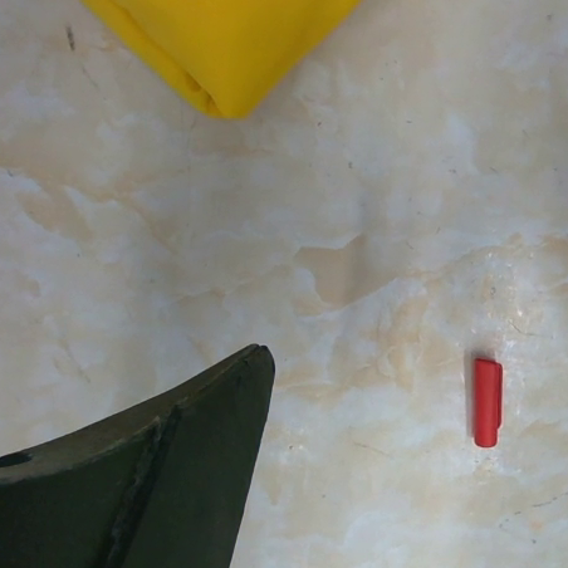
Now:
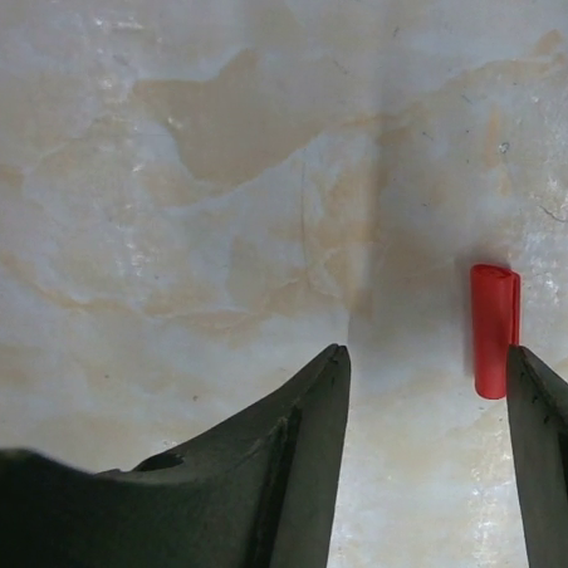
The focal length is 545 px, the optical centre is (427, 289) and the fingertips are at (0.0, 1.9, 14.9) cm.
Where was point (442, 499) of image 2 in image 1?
[447, 539]
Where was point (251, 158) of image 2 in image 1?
[355, 291]
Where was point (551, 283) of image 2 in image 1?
[519, 372]
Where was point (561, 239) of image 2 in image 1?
[524, 345]
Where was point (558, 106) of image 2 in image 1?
[520, 270]
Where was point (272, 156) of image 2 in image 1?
[366, 290]
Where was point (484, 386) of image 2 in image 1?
[482, 440]
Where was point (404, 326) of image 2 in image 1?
[431, 398]
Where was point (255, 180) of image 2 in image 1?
[355, 303]
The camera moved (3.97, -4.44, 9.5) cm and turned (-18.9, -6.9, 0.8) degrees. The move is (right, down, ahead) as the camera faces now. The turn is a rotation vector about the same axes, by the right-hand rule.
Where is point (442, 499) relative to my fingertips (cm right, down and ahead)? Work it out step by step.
Same point in image 1: (447, 539)
Lens distortion: small
With the camera's turn undone = (447, 539) rotated by (18.9, 6.9, -0.8) degrees = (511, 345)
Disparity in y = 345 - 499 = -154 px
Pixels from centre = 345 - 289 = 56 px
Depth = (focal length * move down - pixels from centre * move ahead) / disparity = (545 * (-4.44) - 56 * 9.5) / (-154) = (-2419.8 - 532) / (-154) = -2951.8 / (-154) = 19.2 cm
Right of the camera = (x - centre x) * depth / focal length = (442 - 427) * 19.2 / 545 = 0.5 cm
Down from the camera = (y - centre y) * depth / focal length = (499 - 289) * 19.2 / 545 = 7.4 cm
Offset = (right, down, depth) - fingertips = (0.5, 7.4, 19.2) - (0.0, 1.9, 14.9) = (0.5, 5.5, 4.3) cm
Would closing now pinch that exact spot? no
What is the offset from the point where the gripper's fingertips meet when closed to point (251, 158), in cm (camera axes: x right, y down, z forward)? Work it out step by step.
Same point in image 1: (355, 291)
Lens distortion: small
With the camera's turn undone = (355, 291) rotated by (18.9, 6.9, -0.8) degrees = (418, 106)
Disparity in x = 418 - 251 = 167 px
Pixels from centre = 418 - 427 = -9 px
Depth = (focal length * move right - pixels from centre * move ahead) / disparity = (545 * 3.97 - (-9) * 9.5) / 167 = (2163.65 - (-85.5)) / 167 = 2249.15 / 167 = 13.5 cm
Right of the camera = (x - centre x) * depth / focal length = (251 - 427) * 13.5 / 545 = -4.4 cm
Down from the camera = (y - centre y) * depth / focal length = (158 - 289) * 13.5 / 545 = -3.2 cm
Offset = (right, down, depth) - fingertips = (-4.4, -3.2, 13.5) - (0.0, 1.9, 14.9) = (-4.4, -5.1, -1.4) cm
Would closing now pinch that exact spot? no
